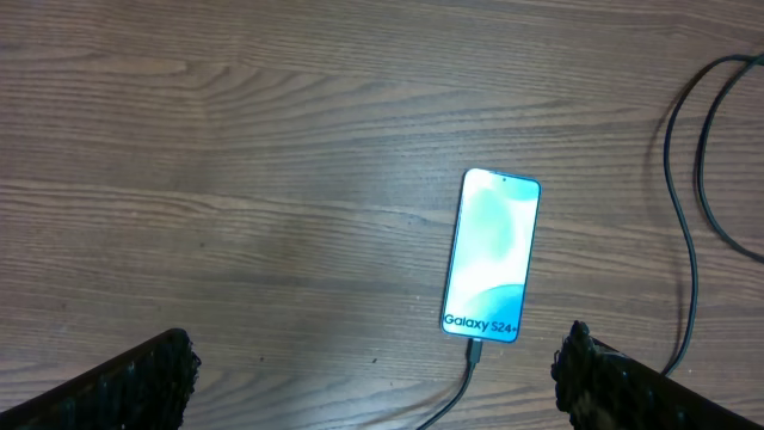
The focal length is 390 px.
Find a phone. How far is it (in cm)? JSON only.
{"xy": [490, 269], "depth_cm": 36.9}
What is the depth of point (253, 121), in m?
0.363
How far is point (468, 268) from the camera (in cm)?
36.8
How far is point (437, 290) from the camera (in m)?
0.372
